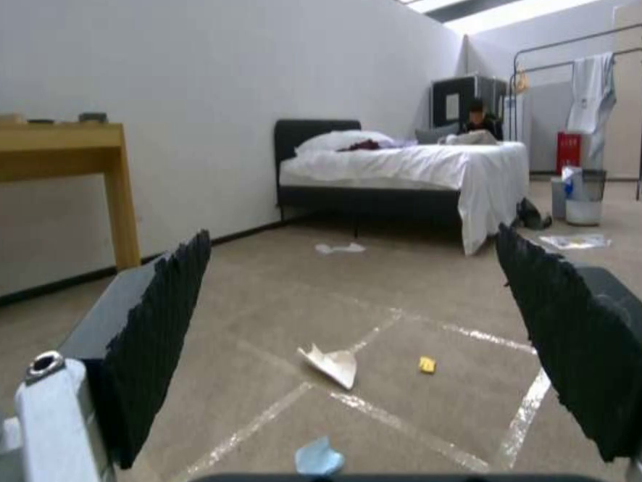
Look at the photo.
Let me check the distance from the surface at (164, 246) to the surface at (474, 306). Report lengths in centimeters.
~224 cm.
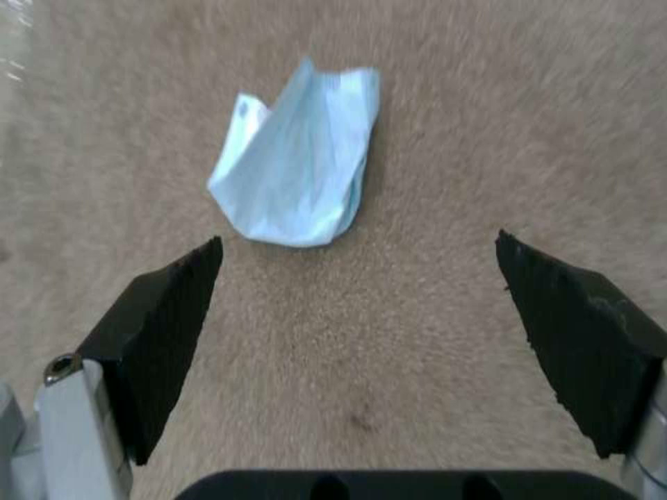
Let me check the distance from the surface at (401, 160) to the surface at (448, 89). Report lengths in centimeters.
~5 cm.
